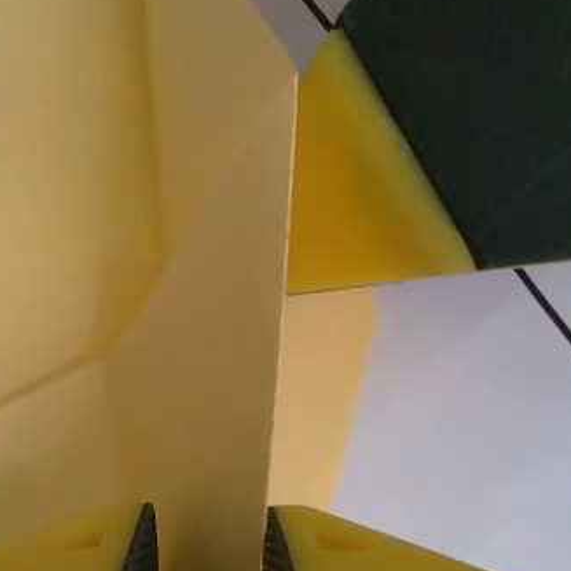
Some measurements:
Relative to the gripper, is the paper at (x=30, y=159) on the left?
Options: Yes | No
Yes
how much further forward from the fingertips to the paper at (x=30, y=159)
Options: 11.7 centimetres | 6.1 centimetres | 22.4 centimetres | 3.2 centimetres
6.1 centimetres
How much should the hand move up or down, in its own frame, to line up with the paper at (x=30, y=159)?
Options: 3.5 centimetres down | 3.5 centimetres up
3.5 centimetres up
